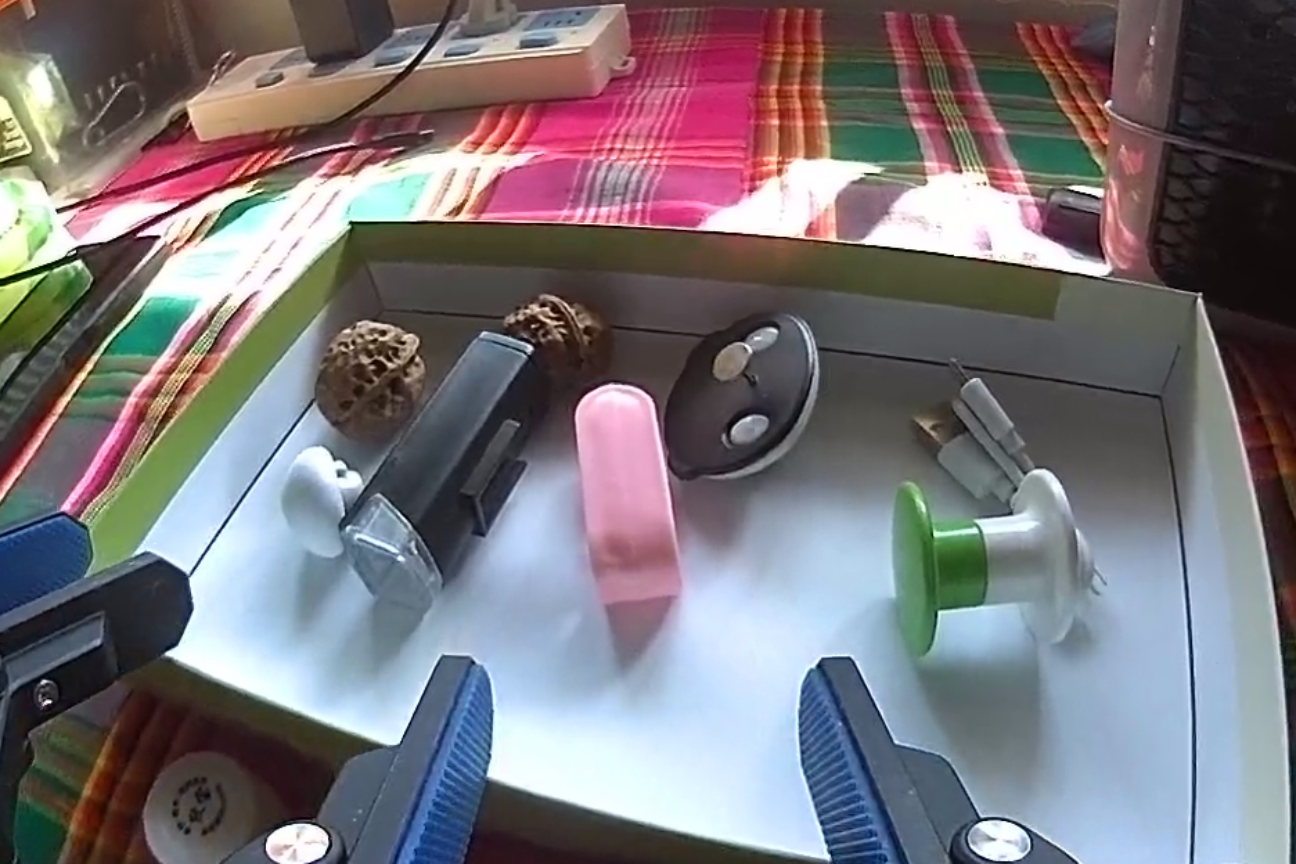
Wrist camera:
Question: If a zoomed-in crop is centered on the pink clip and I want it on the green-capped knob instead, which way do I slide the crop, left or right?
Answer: Right.

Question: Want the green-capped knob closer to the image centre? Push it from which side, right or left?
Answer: Right.

